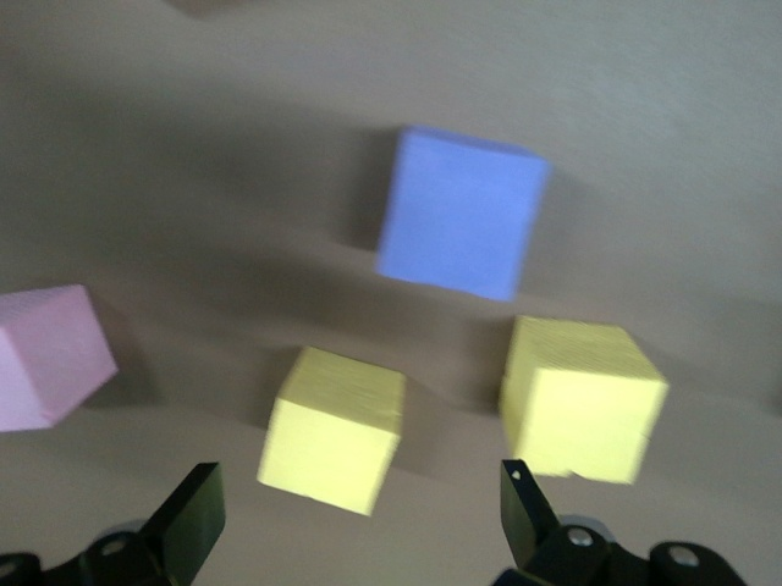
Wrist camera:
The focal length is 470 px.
> Would sliding the yellow block at [335, 427] a little rightward in the image bring it nearer to the purple block at [55, 354]?
No.
> After a quarter turn counterclockwise, is the yellow block at [335, 427] below or above the purple block at [55, 354]?
Above.
